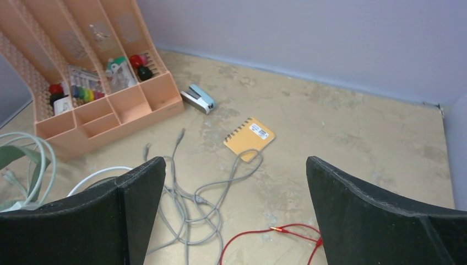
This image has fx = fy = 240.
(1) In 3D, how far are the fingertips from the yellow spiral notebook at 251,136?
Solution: 440 millimetres.
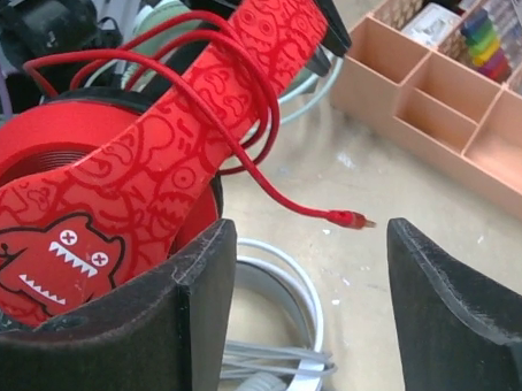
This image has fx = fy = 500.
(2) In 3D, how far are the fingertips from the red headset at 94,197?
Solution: 65 millimetres.
